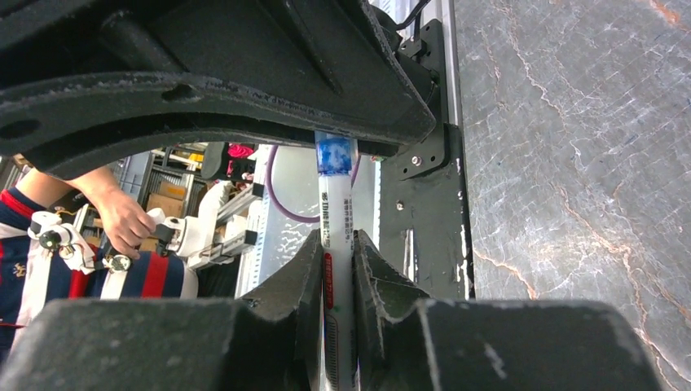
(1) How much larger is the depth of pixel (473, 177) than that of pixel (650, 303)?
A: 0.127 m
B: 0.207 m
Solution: A
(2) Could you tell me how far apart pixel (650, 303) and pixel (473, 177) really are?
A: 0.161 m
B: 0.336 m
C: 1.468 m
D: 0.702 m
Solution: A
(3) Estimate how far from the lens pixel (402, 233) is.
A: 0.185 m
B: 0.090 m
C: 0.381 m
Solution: C
